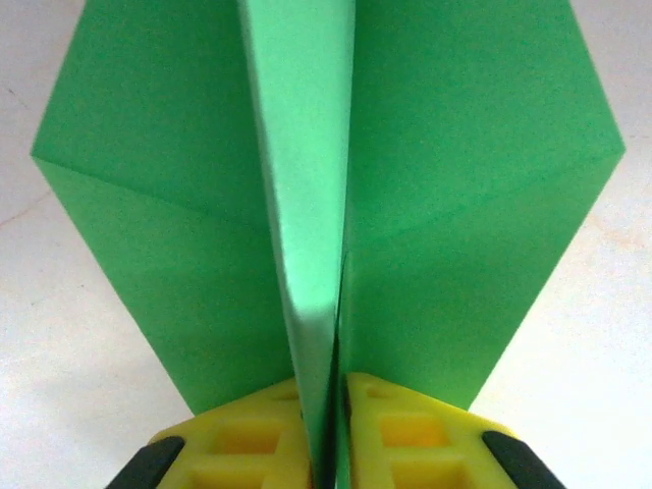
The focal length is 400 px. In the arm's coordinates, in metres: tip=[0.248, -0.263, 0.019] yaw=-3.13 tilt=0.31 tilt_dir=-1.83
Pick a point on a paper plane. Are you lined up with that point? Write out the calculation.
Paper plane: pixel (463, 193)
Spot straight below the gripper: (331, 385)
Error right in the image ≈ 0.026 m
Error up in the image ≈ 0.046 m
Image right, in the arm's axes = (cos(yaw), sin(yaw)) = (cos(-3.13), sin(-3.13)) = (-1.000, -0.012)
Image up, in the arm's axes = (-sin(yaw), cos(yaw)) = (0.012, -1.000)
Move = error right × image right + error up × image up = 0.026 × (-1.000, -0.012) + 0.046 × (0.012, -1.000) = (-0.025, -0.046) m
Target = tip + move = (0.248, -0.263) + (-0.025, -0.046) = (0.223, -0.309) m
Length of the move = √((-0.025)² + (-0.046)²) = 0.052 m
Lined up (within 0.02 m)? 0.052 ≥ 0.02, so no
